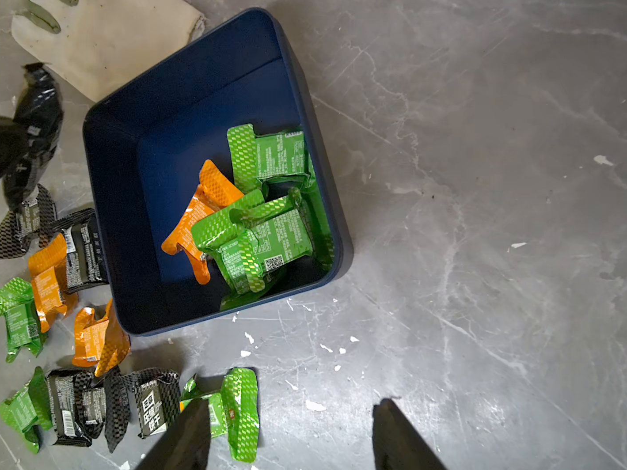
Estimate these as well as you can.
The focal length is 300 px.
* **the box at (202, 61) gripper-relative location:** 6.8 cm to the left, then 10.4 cm up, then 21.9 cm forward
